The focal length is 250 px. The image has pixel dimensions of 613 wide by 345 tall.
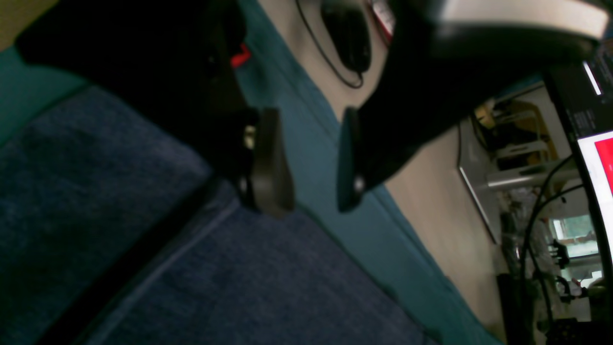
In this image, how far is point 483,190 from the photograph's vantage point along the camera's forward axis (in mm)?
644

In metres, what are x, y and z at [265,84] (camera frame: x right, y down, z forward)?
(-0.036, -0.075, 0.211)

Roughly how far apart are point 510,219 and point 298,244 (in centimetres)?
74.6

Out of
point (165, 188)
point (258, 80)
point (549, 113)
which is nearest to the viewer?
point (165, 188)

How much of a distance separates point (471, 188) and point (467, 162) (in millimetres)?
79

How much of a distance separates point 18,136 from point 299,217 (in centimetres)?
15.4

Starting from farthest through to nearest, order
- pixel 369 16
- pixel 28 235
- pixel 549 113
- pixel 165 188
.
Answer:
pixel 549 113 > pixel 369 16 > pixel 165 188 > pixel 28 235

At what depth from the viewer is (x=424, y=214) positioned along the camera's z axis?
1.255 ft

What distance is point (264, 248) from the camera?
0.167 meters

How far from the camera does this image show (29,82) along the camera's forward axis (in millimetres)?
112

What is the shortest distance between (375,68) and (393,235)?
0.255 metres

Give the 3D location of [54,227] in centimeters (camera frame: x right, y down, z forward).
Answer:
(-10.1, 2.3, 10.3)

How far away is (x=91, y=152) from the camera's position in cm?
11.8

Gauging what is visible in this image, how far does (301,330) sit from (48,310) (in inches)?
5.32

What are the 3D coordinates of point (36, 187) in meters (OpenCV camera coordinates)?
(-0.109, 0.006, 0.102)

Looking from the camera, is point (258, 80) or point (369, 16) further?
point (369, 16)

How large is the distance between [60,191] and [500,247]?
783 mm

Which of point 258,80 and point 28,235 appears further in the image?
point 258,80

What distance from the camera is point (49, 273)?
98 millimetres

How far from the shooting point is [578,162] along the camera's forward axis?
48.8cm

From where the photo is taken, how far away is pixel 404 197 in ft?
1.167

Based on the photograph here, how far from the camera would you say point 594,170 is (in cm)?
46.1
